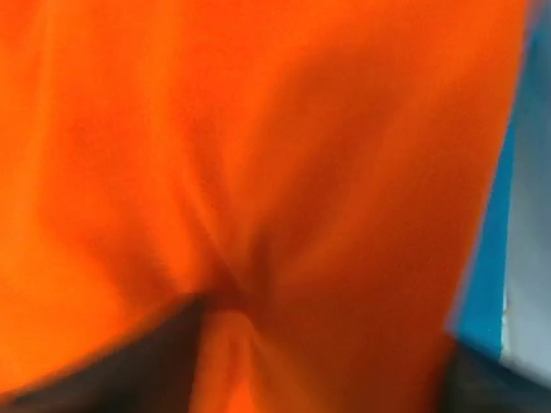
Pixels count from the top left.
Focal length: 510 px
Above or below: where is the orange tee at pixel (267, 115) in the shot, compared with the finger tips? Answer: Above
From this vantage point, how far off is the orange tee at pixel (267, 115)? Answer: 13.2 cm
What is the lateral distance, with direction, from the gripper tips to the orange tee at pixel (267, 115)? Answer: Left by 0.8 cm
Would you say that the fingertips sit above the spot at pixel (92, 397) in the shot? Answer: Yes
